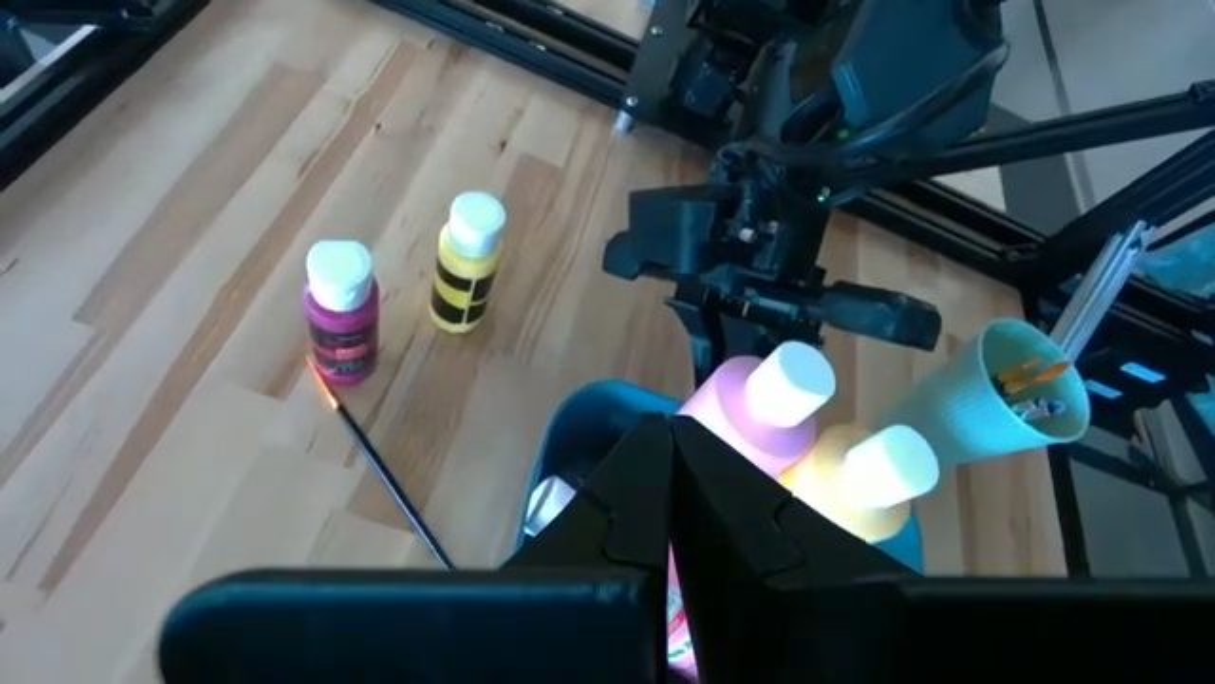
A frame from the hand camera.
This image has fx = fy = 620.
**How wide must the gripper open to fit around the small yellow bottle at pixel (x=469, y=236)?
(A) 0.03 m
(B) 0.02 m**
A

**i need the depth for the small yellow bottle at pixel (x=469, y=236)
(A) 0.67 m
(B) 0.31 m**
B

